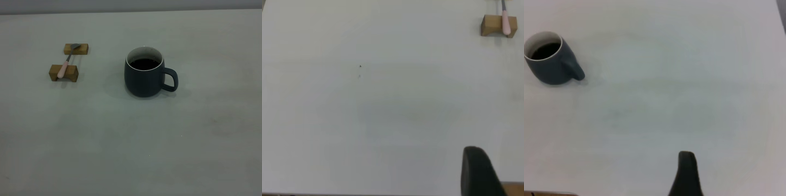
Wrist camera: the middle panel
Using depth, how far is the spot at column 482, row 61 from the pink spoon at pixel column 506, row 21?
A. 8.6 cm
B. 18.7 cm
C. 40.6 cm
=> A.
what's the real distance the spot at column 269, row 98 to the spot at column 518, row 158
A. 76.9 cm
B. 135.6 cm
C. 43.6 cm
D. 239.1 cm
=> C.
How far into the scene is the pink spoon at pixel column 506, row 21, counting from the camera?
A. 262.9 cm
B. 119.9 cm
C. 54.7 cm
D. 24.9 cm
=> C.
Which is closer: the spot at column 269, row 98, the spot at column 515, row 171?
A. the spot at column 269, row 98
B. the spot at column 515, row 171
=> B.
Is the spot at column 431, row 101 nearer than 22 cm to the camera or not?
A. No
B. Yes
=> A.
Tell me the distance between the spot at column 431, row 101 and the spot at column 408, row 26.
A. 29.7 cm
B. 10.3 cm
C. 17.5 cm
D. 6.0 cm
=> C.
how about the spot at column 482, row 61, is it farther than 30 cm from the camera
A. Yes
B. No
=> A.
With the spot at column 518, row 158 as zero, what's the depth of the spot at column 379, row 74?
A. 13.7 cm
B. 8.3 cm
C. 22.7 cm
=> B.
